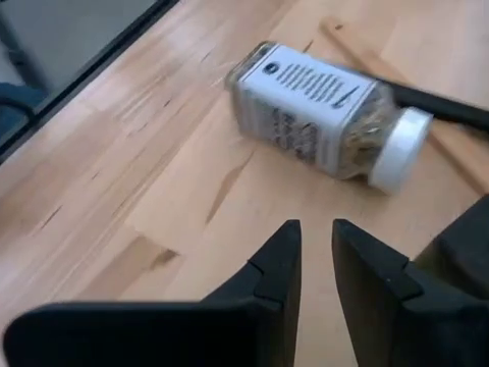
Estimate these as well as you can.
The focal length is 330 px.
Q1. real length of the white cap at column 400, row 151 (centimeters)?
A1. Around 4.3cm long.

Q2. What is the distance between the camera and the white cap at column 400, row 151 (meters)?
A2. The depth is 0.155m.

